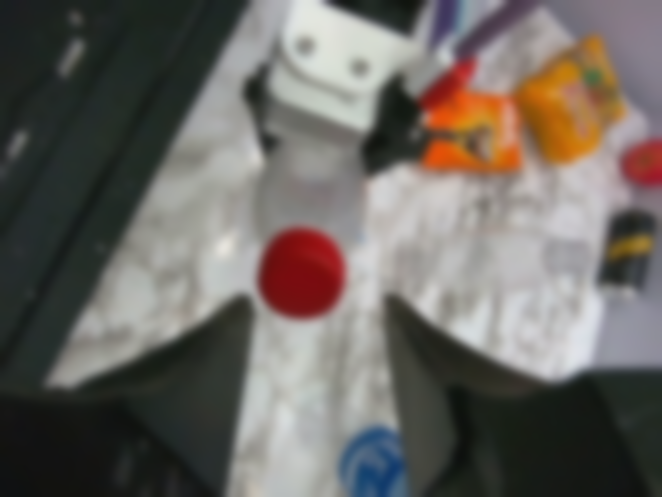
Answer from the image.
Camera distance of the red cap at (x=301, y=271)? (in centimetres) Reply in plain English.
The estimated depth of the red cap at (x=301, y=271) from the camera is 13.8 centimetres.

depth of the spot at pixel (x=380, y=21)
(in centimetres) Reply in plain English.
The spot at pixel (x=380, y=21) has a depth from the camera of 20.0 centimetres.

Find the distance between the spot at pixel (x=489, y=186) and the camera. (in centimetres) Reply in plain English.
Measured from the camera, the spot at pixel (x=489, y=186) is 56.9 centimetres away.

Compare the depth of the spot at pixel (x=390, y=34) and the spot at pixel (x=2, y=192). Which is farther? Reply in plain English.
From the camera's viewpoint, the farther of the spot at pixel (x=390, y=34) and the spot at pixel (x=2, y=192) is the spot at pixel (x=2, y=192).

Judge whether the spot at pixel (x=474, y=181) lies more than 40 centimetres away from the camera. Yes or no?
Yes.

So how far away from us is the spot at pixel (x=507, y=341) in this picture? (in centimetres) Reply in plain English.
The spot at pixel (x=507, y=341) has a depth from the camera of 57.8 centimetres.

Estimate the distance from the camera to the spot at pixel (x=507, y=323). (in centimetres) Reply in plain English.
Judging by eye, the spot at pixel (x=507, y=323) is 57.8 centimetres from the camera.

